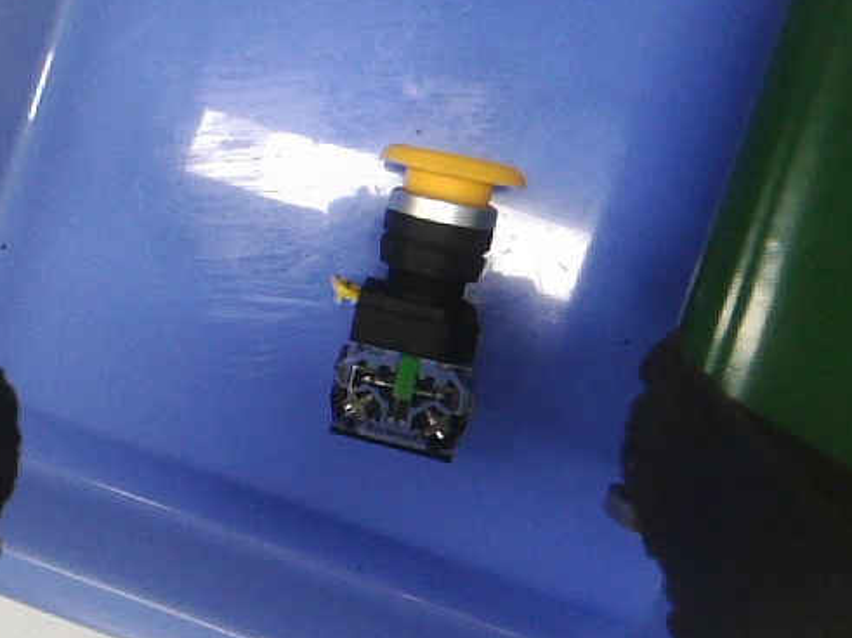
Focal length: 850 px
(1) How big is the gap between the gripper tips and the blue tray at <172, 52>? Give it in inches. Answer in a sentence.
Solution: Measured at the fingertips, my distance to the blue tray at <172, 52> is 5.8 inches.
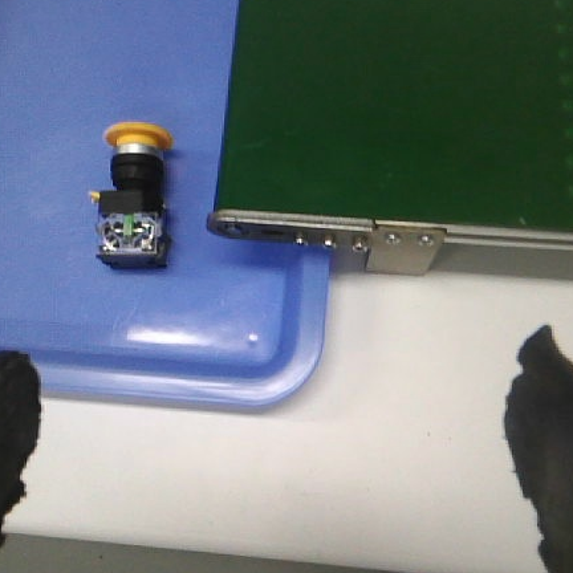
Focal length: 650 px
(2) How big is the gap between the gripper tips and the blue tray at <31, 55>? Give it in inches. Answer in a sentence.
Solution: Measured at the fingertips, my distance to the blue tray at <31, 55> is 14.4 inches.
